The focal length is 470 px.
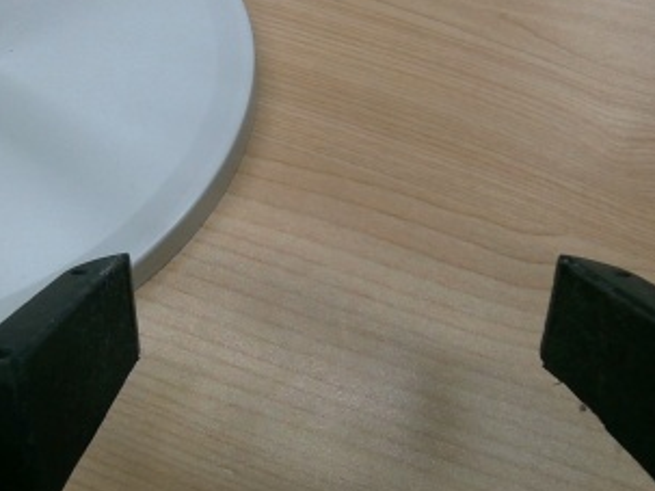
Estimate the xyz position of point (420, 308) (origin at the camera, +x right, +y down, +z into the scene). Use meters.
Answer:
(0.025, 0.017, 0.131)

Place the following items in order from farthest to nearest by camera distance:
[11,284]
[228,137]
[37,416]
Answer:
[228,137], [11,284], [37,416]

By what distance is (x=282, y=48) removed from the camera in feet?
0.560

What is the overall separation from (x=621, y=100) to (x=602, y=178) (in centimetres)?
3.7

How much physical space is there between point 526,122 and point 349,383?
10.8cm

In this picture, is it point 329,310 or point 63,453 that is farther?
point 329,310

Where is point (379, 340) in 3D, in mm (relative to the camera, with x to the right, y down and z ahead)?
(14, 25, 126)

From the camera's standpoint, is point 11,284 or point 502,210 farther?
point 502,210

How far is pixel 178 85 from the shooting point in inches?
5.86

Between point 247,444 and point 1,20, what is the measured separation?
16.4 centimetres

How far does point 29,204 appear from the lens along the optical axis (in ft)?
0.417

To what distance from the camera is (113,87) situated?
0.147 m

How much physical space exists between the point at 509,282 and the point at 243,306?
7.5cm

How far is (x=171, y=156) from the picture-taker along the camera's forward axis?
5.38 inches

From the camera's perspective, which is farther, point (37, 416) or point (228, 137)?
point (228, 137)

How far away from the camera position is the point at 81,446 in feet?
0.225

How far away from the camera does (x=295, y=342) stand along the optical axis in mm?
124

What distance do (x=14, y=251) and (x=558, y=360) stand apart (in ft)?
0.432

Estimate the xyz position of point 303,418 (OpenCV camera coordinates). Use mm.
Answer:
(-6, 43, 116)

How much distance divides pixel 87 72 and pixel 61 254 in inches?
2.59

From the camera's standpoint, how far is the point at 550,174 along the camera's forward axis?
15.5 cm

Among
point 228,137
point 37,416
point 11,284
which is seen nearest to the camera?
point 37,416

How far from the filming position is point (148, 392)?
0.115 m
